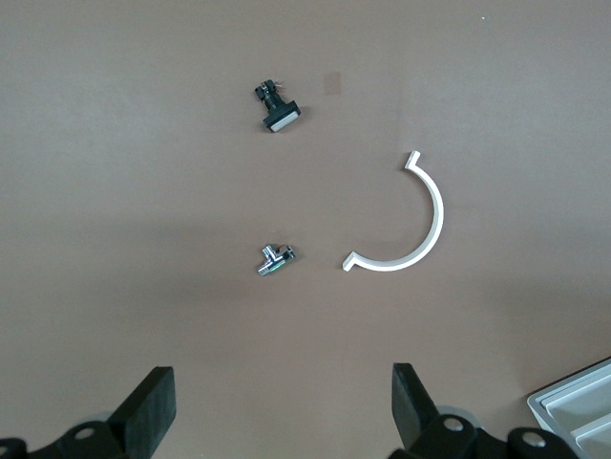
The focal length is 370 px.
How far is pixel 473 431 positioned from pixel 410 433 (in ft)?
0.10

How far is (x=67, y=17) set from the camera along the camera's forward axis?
0.51 metres

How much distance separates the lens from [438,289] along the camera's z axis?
21.85 inches

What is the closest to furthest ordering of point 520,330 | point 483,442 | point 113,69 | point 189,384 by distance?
point 483,442
point 113,69
point 520,330
point 189,384

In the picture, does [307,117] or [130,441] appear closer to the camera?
[130,441]

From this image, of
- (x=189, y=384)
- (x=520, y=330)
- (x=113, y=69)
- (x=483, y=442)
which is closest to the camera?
(x=483, y=442)

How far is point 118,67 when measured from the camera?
1.687 feet

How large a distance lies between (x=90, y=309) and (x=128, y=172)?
22.9 centimetres

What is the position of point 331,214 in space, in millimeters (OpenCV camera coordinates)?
(34, -28, 540)

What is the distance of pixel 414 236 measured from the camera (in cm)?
54.1

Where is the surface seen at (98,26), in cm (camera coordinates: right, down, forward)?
(-28.9, -28.5, 50.5)

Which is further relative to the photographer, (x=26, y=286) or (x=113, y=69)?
(x=26, y=286)

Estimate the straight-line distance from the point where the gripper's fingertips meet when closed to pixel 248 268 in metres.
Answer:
0.40

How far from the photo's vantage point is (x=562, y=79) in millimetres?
494

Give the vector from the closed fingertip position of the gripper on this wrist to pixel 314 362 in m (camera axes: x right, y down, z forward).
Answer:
(0.020, 0.142, 0.420)

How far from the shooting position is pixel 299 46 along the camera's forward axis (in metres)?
0.50

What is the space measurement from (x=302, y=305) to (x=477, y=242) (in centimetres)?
27.7

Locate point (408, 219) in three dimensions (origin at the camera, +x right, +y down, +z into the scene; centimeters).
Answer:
(14.5, -2.1, 53.7)

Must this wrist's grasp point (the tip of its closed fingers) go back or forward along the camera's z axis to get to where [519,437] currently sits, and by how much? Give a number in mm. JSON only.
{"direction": "back", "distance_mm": 67}

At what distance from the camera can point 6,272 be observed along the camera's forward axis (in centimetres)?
57.6

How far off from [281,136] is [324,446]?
1.650 ft

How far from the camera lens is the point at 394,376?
147 millimetres

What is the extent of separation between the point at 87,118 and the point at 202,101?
17.2 cm

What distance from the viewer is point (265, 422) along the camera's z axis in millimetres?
607

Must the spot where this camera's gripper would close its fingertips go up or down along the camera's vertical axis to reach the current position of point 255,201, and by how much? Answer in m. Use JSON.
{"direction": "up", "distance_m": 0.109}

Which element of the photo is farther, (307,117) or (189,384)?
(189,384)

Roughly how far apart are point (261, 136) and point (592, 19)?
1.511 feet
